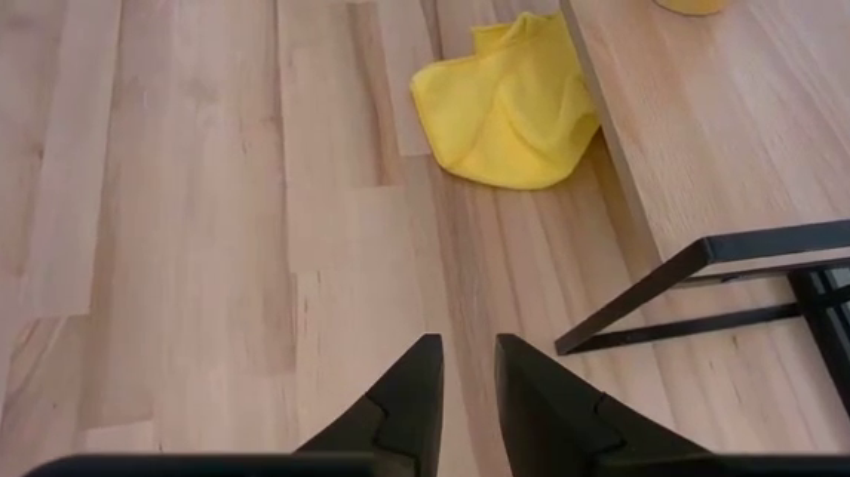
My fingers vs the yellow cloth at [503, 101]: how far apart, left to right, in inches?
2.1 inches to the right or so.
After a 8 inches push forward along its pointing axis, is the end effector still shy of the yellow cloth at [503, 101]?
Yes
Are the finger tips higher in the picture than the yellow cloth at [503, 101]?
No.
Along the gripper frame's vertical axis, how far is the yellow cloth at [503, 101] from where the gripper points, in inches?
The gripper should go 1.8 inches up.
